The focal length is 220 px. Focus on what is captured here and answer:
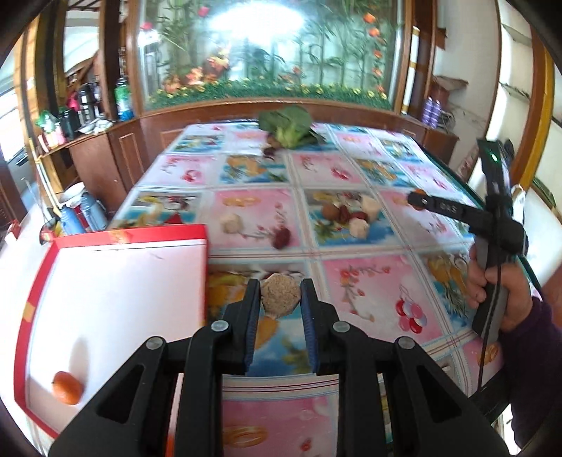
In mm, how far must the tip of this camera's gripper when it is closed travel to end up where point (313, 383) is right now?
90

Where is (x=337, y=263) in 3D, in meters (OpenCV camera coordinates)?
(0.065, 0.035, 0.236)

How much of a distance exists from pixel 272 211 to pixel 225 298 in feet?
0.47

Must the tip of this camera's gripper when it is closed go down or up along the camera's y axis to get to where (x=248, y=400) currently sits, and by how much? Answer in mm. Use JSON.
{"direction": "down", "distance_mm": 94}

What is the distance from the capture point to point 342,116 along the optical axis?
117.3 centimetres

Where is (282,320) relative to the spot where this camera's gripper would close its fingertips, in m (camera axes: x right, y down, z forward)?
(0.003, 0.045, 0.054)

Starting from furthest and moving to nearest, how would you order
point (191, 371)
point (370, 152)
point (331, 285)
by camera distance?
point (370, 152) → point (331, 285) → point (191, 371)

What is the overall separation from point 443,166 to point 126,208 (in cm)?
78.9

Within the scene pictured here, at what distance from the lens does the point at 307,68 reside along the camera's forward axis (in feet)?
3.40

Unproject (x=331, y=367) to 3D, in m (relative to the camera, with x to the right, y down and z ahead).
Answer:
(0.018, 0.046, 0.062)

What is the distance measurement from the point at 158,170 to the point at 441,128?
69.16 inches

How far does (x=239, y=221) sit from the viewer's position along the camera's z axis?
264 millimetres

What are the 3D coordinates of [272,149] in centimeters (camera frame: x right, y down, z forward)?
(-1.3, -17.3, 43.4)

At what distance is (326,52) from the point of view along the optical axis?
962mm

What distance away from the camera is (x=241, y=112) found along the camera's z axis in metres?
1.10

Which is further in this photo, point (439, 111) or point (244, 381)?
point (439, 111)

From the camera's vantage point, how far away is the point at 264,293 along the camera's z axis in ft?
0.39

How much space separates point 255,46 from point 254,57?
0.08 m

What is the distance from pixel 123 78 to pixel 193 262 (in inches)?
54.93

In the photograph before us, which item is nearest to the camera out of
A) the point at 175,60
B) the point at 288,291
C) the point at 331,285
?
the point at 288,291

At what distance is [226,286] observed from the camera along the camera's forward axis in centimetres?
20.9

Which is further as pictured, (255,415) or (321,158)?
(321,158)

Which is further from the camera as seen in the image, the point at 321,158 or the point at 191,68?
the point at 191,68

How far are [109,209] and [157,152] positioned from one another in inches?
23.47

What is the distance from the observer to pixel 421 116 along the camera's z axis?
45.83 inches

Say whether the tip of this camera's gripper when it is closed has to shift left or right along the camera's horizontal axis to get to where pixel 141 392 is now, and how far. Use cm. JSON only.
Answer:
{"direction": "left", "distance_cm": 3.9}

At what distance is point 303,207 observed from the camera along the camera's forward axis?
30.7cm
